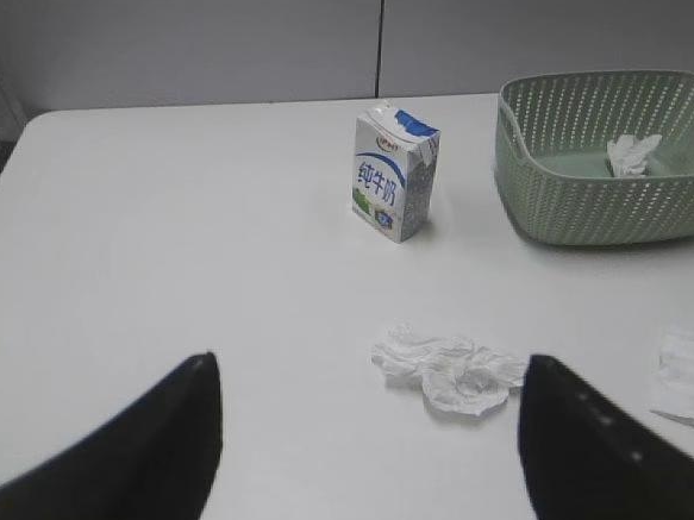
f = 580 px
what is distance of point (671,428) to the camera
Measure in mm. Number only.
412
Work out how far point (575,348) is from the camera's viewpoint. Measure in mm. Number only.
453
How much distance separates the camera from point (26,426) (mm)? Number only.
410
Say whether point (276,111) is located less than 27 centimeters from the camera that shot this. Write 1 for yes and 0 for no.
0
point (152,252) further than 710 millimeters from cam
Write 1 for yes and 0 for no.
0
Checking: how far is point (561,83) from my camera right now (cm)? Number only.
55.2
